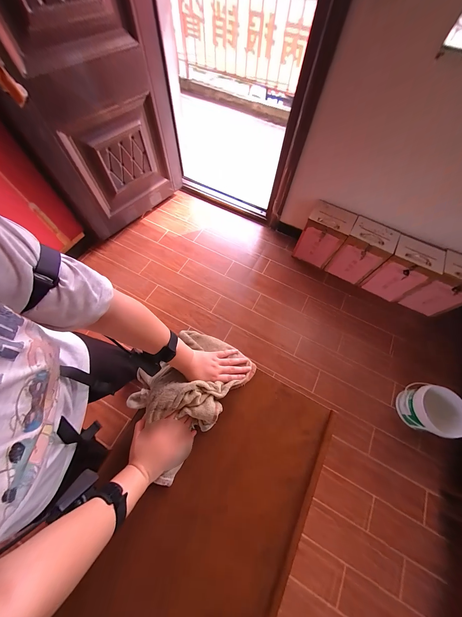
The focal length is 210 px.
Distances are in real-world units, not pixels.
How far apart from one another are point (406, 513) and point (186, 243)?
6.510 feet

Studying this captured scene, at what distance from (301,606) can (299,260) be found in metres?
1.747

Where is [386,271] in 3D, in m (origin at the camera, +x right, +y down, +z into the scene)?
(0.942, -0.227, 1.252)

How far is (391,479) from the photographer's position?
104.2 cm

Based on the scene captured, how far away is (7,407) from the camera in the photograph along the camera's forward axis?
18.7 cm

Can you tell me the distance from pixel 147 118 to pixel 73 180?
0.583 meters

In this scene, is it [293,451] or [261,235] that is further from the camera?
[261,235]

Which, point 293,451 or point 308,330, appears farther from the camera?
point 308,330

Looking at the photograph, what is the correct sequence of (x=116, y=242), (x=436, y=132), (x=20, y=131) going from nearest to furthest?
(x=20, y=131) → (x=436, y=132) → (x=116, y=242)

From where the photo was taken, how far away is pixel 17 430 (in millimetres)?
193

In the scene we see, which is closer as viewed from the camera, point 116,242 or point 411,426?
point 411,426

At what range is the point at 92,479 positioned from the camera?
13.84 inches

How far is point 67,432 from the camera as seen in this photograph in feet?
1.314

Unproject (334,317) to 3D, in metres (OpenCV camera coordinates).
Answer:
(0.695, 0.057, 1.386)

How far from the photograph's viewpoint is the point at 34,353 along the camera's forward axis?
215 mm

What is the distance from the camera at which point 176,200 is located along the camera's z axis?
1.753 m

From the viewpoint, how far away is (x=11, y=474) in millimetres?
183

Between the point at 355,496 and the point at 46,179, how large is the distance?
2261mm

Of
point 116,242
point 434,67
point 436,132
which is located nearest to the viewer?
point 434,67

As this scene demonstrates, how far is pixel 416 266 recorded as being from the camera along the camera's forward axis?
114.3 centimetres

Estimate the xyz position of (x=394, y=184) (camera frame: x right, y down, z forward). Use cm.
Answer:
(115.8, -87.6, 146.2)

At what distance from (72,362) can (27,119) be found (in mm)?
1208

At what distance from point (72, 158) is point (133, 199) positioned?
14.73 inches
